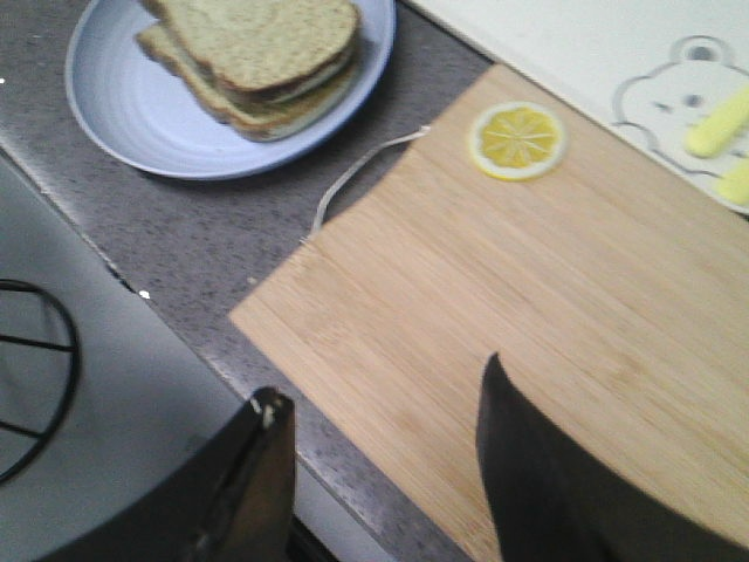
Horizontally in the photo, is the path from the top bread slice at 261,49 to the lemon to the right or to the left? right
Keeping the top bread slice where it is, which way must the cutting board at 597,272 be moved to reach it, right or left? left
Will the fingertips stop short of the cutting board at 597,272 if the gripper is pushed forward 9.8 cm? yes
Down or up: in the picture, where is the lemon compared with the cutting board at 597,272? up
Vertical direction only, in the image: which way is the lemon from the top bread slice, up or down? down
